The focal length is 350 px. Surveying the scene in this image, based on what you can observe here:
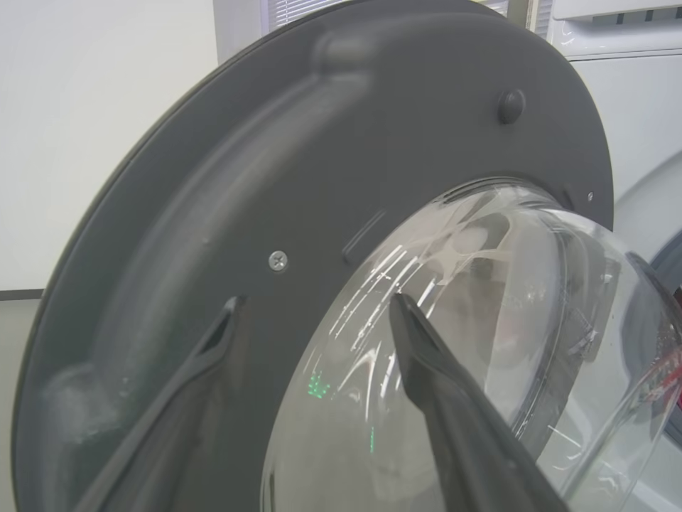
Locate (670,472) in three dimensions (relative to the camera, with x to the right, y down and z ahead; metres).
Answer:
(0.365, 0.240, 0.383)

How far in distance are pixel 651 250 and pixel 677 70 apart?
0.161 m

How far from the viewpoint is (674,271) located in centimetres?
33.4

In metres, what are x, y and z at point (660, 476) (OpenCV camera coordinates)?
(0.358, 0.248, 0.388)

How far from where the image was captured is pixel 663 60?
0.942ft

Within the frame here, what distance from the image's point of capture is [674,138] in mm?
294

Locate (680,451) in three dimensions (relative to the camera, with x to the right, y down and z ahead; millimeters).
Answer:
(375, 216, 383)

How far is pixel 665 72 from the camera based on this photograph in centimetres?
28.8

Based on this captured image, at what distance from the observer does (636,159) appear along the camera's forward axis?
1.030 feet

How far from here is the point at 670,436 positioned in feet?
1.261

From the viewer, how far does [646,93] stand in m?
0.299

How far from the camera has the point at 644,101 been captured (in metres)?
0.301

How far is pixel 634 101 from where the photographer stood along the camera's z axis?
305 millimetres
